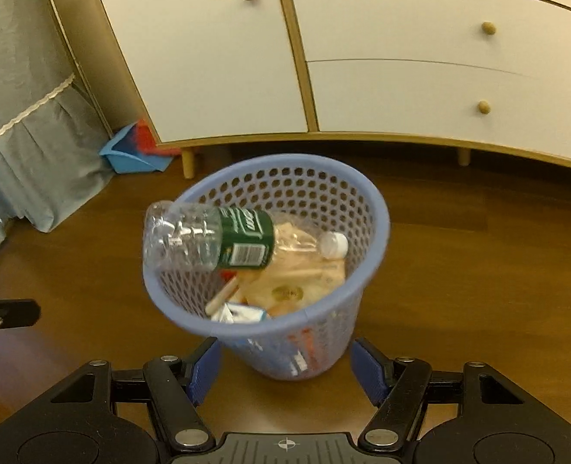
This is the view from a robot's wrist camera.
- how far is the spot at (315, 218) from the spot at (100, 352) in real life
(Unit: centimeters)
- Best guess: 43.0 cm.
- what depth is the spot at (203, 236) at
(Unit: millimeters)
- 300 mm or so.
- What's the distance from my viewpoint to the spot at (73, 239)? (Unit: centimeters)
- The spot at (73, 239) sits about 76.9 cm away.
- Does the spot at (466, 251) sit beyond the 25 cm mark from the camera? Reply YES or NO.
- YES
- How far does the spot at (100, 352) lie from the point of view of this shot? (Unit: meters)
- Depth: 0.467 m.
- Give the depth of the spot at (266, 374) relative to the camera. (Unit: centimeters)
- Approximately 38.7 cm.
